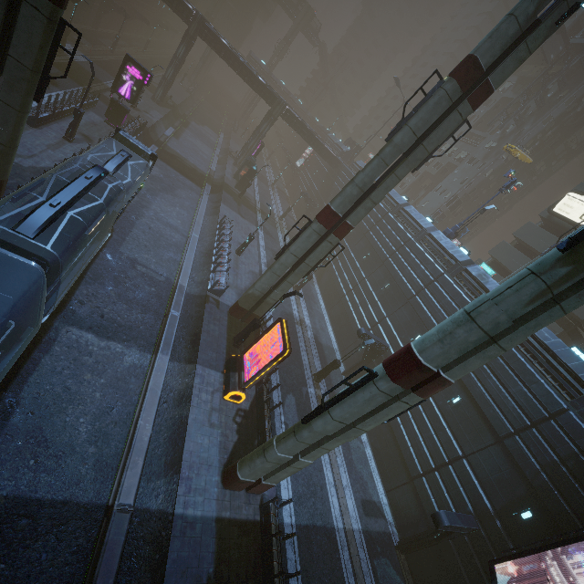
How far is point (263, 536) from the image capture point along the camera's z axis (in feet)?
40.3

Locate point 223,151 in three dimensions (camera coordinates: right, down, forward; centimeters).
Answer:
(-1220, -2497, 5172)

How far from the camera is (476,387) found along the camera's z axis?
18375 millimetres

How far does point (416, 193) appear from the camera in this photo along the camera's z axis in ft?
181

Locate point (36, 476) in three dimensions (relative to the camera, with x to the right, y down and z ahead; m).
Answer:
(-8.58, 6.19, 9.79)

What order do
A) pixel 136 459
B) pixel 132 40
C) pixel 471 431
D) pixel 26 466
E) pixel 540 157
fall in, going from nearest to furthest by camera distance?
pixel 26 466
pixel 136 459
pixel 471 431
pixel 540 157
pixel 132 40

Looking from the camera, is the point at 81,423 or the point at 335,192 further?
the point at 335,192

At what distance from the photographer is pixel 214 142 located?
52.7 meters

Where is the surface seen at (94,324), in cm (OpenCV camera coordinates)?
(-994, 163, 1470)

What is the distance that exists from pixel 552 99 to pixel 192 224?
170 feet

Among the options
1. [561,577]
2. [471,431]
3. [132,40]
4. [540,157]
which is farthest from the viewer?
[132,40]

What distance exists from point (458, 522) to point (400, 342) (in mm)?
12215

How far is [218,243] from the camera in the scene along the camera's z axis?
2519 cm

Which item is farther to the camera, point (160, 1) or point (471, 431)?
point (160, 1)

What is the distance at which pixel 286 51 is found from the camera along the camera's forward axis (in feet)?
244

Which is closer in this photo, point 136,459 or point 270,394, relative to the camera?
point 136,459

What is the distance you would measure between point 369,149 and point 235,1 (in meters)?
52.8

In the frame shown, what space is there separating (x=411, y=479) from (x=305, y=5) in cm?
9479

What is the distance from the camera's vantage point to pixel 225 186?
38.1m

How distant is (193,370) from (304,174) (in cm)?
5298

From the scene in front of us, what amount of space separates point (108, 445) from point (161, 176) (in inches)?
1043

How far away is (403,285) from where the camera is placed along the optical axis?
26.6m

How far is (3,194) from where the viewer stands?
14.5 meters
